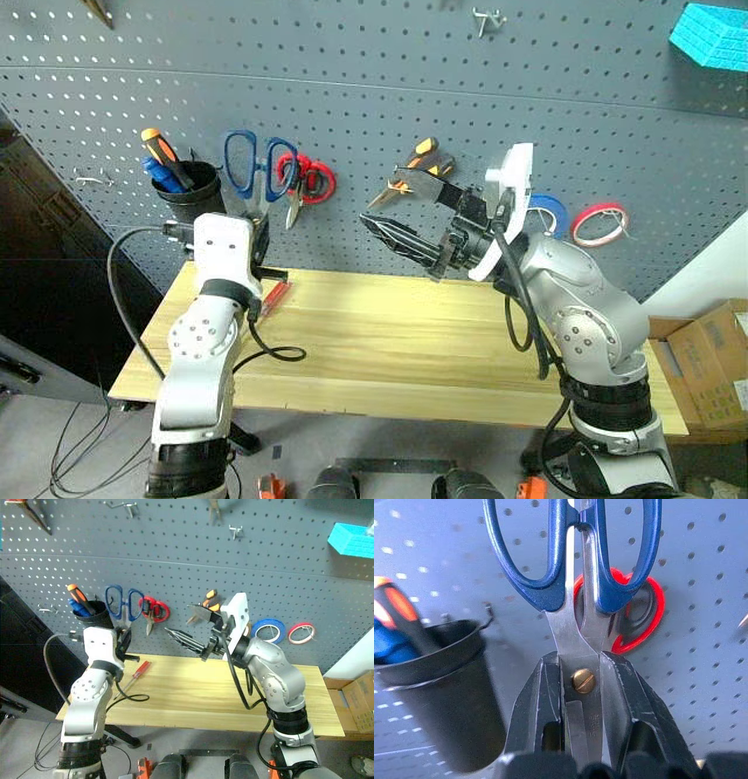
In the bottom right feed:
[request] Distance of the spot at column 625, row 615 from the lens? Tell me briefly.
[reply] Somewhere near 0.207 m.
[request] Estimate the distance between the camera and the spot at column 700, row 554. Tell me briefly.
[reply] About 0.195 m from the camera.
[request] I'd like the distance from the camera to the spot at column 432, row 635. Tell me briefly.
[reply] Close to 0.196 m.
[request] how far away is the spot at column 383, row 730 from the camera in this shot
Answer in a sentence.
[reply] I'd estimate 0.308 m.
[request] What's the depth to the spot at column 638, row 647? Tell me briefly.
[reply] Close to 0.236 m.
